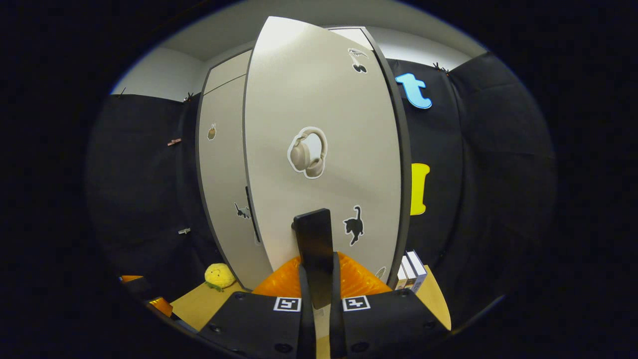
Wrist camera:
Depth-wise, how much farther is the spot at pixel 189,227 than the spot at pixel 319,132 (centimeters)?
42.1
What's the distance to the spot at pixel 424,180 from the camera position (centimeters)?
40.9
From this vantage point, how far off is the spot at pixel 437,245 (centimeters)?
42.4
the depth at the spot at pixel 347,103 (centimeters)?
13.6
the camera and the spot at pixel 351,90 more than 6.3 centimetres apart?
Yes
